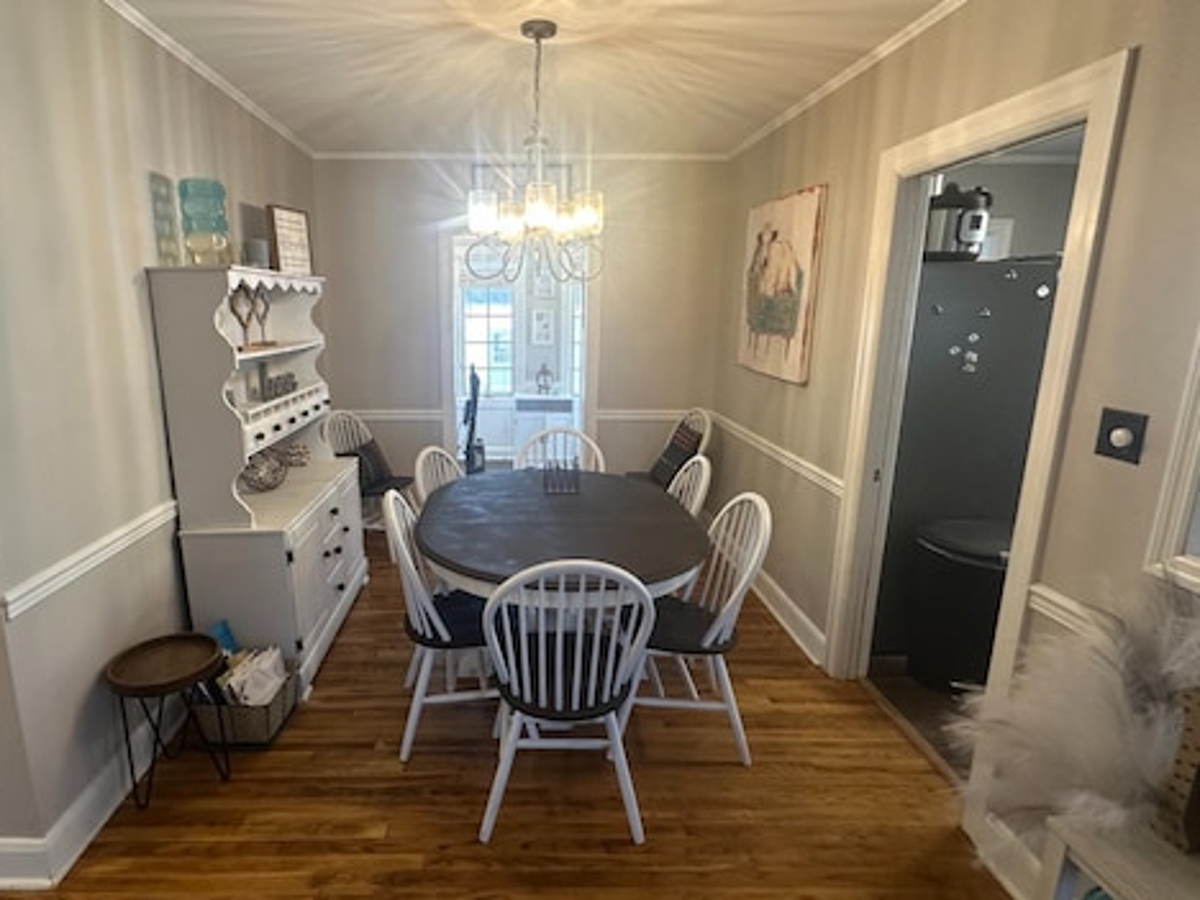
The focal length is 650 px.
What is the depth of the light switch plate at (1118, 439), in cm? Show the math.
Endpoints: (1126, 410), (1117, 461)
Physical size ≈ 11.9 cm
Apparent size = √((1126 − 1117)² + (461 − 410)²) = 52 px
Distance from the camera = focal length × physical size ÷ apparent size = 650 × 11.9 ÷ 52 = 148.8 cm
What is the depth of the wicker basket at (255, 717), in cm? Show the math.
Endpoints: (197, 721), (298, 690)
Physical size ≈ 37.6 cm
Apparent size = √((298 − 197)² + (721 − 690)²) = 106 px
Distance from the camera = focal length × physical size ÷ apparent size = 650 × 37.6 ÷ 106 = 230.6 cm
